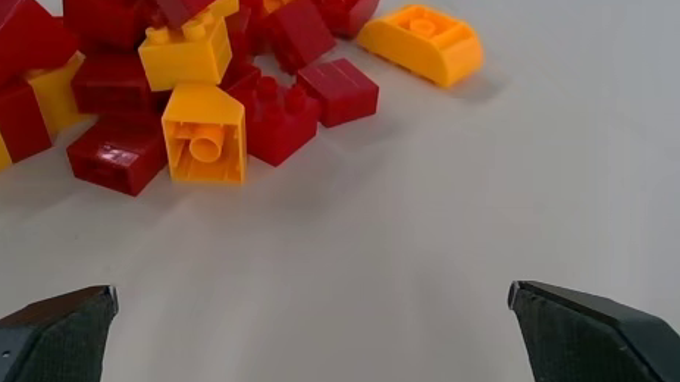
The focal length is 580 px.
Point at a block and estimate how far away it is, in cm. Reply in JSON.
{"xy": [436, 46], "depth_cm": 26.9}
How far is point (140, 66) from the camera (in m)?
0.235
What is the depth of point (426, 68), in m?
0.278
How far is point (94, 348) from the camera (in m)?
0.092
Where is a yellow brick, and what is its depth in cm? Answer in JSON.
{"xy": [196, 53], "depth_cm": 22.0}
